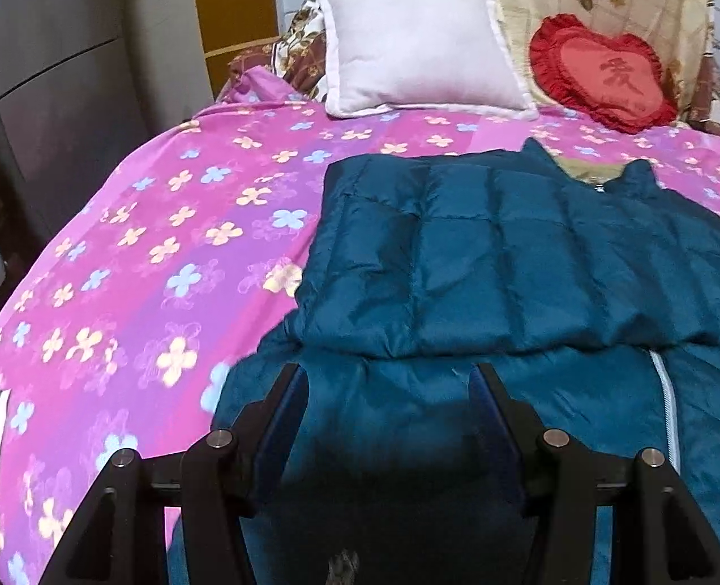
What's the camera depth reading for the white pillow at pixel (418,54) (cm)? Use a full sentence. The distance from the camera to the white pillow at pixel (418,54) is 54 cm.
What's the camera depth reading for the large teal puffer jacket at pixel (503,275) (cm)? Use a full sentence. The distance from the camera to the large teal puffer jacket at pixel (503,275) is 21 cm.
What's the camera depth reading for the red heart cushion at pixel (605,74) (cm)? Use a full sentence. The distance from the camera to the red heart cushion at pixel (605,74) is 58 cm.
What's the camera depth reading for the pink flowered bedspread at pixel (124,263) (cm)? Use a full sentence. The distance from the camera to the pink flowered bedspread at pixel (124,263) is 33 cm.
What's the camera depth reading for the point at (283,264) (cm)? Use a full sentence. The distance from the camera to the point at (283,264) is 29 cm.
What's the camera depth reading for the point at (414,27) (cm)? Use a full sentence. The distance from the camera to the point at (414,27) is 54 cm.
Depth order question: does the point at (228,254) come after the point at (140,228) going away from the camera? Return a boolean. False
checking depth order, the point at (435,250) or the point at (230,122) nearer the camera? Use a full sentence. Checking the point at (435,250) against the point at (230,122), the one with less depth is the point at (435,250).
